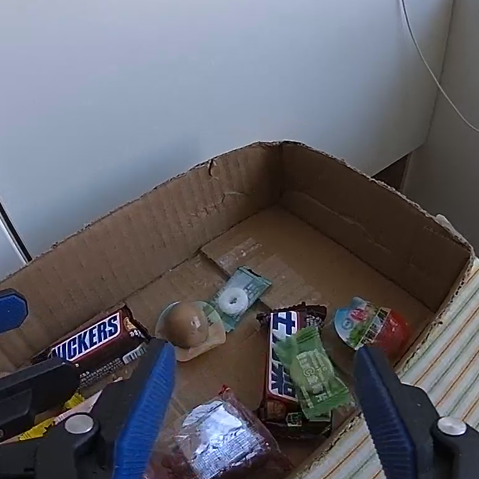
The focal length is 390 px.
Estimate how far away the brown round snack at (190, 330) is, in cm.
23.5
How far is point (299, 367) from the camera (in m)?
0.190
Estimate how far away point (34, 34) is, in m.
0.176
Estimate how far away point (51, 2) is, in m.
0.170
